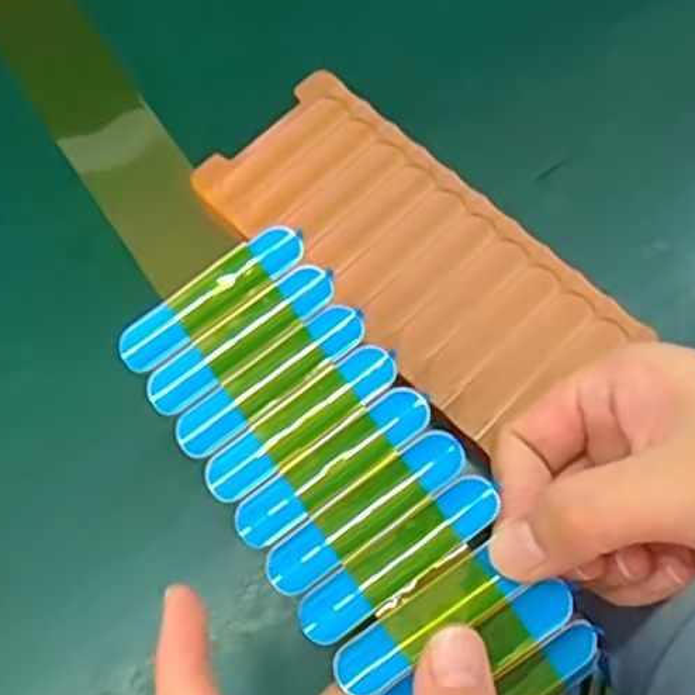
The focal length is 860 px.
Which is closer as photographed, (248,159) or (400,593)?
(400,593)

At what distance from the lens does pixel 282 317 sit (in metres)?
0.254

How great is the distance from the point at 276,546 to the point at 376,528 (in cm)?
2.8

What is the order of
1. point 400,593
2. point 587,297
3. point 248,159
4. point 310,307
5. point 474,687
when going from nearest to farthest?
1. point 474,687
2. point 400,593
3. point 310,307
4. point 587,297
5. point 248,159

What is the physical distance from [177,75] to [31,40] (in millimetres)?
106

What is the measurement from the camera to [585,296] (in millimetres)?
313

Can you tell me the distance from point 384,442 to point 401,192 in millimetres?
129

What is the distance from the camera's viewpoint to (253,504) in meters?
0.240

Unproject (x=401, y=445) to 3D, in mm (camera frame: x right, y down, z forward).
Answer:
(15, 27, 237)

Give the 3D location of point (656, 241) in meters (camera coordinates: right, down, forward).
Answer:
(0.121, -0.042, 0.335)

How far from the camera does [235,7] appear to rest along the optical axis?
404mm

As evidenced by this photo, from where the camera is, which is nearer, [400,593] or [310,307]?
[400,593]

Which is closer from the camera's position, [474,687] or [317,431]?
[474,687]

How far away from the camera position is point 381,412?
0.241 metres

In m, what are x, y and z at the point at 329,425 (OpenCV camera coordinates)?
(-0.005, 0.022, 0.243)

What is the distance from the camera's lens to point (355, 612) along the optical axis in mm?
225

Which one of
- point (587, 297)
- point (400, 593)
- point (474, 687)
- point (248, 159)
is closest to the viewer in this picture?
point (474, 687)

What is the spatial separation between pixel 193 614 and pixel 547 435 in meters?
0.108

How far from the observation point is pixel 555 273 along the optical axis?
317mm

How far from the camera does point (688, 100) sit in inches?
14.43

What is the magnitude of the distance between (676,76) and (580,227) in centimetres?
8.8

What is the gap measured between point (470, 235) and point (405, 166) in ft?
0.129

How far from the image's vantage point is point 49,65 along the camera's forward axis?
0.937 feet
